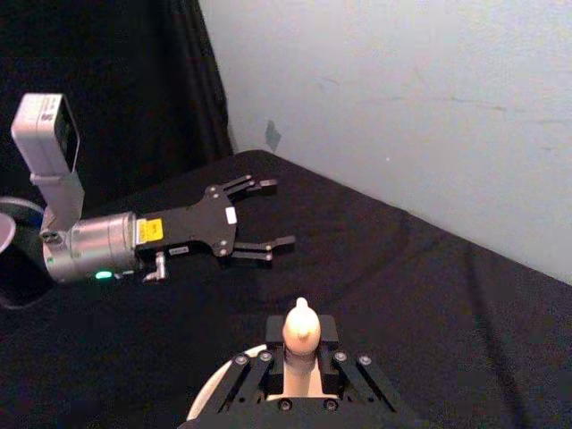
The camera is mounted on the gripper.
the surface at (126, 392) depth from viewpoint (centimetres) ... 34.7
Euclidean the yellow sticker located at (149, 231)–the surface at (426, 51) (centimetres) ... 36.9
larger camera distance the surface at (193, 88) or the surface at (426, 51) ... surface at (193, 88)
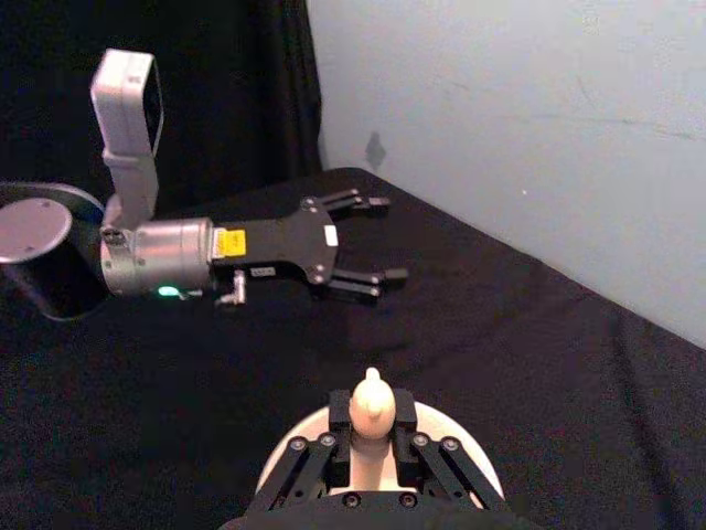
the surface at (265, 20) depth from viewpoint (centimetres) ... 82.5
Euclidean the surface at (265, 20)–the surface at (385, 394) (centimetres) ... 87.2
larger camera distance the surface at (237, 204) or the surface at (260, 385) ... surface at (237, 204)
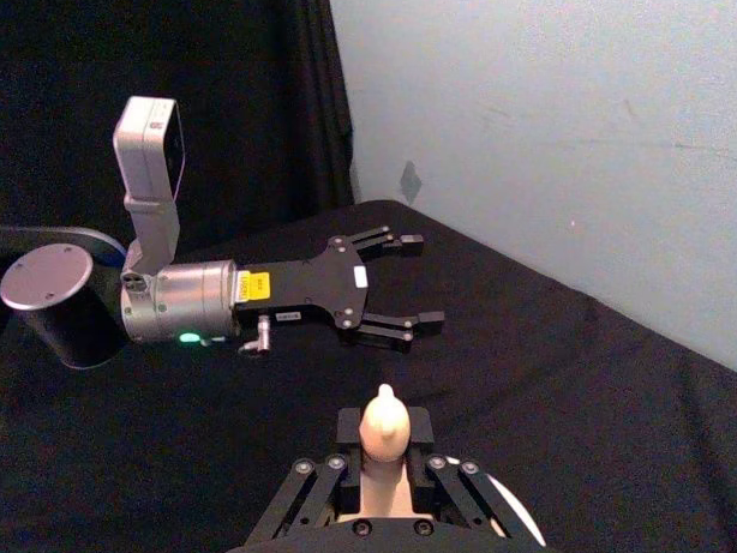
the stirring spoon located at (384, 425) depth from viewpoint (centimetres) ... 13.9
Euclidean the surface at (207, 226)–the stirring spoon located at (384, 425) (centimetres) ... 86.3
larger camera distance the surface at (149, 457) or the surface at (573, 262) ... surface at (573, 262)
